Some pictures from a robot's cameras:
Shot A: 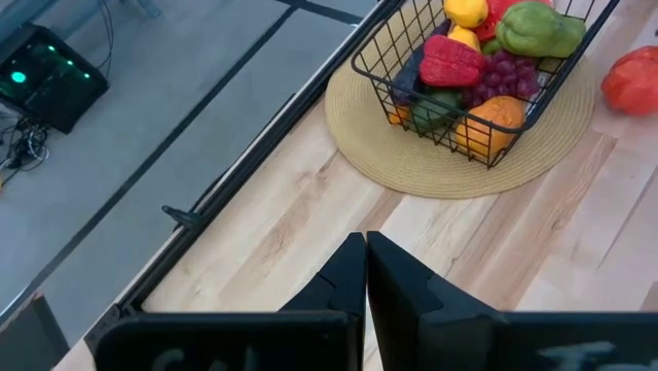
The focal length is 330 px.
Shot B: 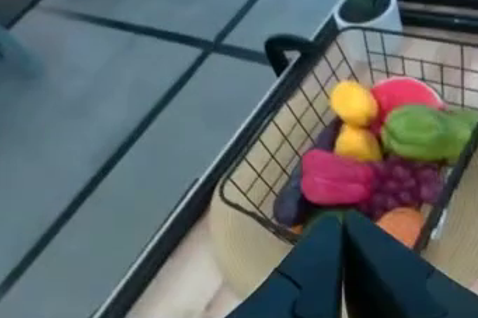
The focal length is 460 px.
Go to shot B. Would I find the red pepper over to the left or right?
Right
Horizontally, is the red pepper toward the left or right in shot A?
Right
